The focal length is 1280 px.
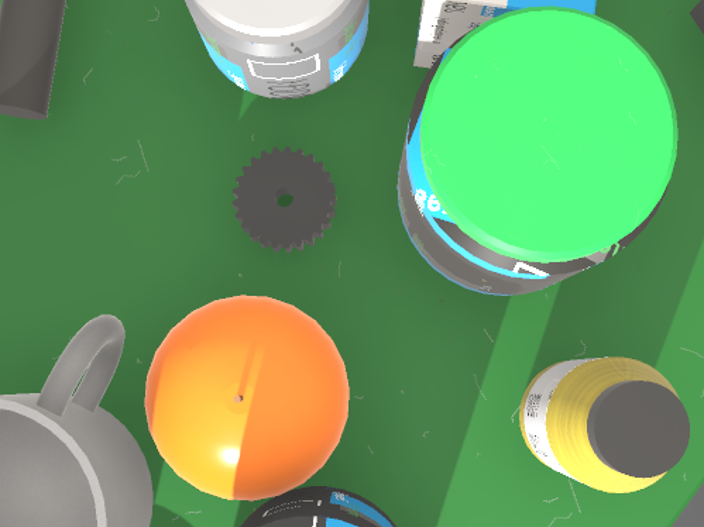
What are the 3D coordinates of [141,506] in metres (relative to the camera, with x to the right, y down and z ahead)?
(-0.079, 0.092, 0.488)

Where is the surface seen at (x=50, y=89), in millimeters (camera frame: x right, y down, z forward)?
(-121, -70, 515)

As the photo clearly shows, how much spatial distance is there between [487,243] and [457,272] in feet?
0.270

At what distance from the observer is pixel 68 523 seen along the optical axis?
0.510 m

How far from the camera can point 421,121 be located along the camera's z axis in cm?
40.4

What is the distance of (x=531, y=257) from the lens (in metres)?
0.392

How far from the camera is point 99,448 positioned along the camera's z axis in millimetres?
446

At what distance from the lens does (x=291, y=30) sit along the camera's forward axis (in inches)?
17.14

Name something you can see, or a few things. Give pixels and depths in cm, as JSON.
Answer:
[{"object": "gear", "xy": [275, 183], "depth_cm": 50.8}, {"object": "jar", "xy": [535, 150], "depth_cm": 39.3}, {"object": "mug", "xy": [6, 482], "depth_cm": 51.1}]

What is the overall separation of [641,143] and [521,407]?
0.505 ft

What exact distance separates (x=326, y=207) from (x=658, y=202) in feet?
0.476

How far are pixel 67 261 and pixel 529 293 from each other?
0.619 feet

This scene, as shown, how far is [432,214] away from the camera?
1.350 ft

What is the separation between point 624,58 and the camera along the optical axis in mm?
396

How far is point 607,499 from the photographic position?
1.685 ft
